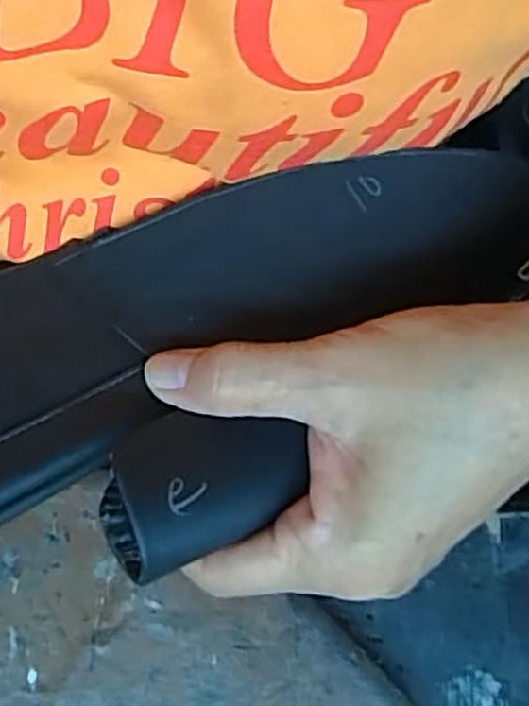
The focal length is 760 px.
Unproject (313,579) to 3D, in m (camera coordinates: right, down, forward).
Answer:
(0.011, 0.058, 0.205)

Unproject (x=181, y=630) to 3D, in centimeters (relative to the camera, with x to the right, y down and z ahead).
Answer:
(-3.0, 9.6, 27.2)

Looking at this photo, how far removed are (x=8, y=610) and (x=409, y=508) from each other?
153 mm

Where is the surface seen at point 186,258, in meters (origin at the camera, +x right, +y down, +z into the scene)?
(-0.027, -0.032, 0.247)

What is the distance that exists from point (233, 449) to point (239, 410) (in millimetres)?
11

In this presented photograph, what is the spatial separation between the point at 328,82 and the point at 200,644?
19.1 centimetres

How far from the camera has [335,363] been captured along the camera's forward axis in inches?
8.04

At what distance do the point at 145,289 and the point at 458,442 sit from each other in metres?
0.109

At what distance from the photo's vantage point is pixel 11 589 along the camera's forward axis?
0.876 ft

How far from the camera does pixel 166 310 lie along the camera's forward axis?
244 millimetres

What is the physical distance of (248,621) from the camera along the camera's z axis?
276 millimetres

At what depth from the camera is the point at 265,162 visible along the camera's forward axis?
23.8 cm

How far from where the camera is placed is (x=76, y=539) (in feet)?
0.896

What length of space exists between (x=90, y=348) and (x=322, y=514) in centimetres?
9.0

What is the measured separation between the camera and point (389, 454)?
20.0cm

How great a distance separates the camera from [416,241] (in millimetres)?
261

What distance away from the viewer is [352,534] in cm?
20.0
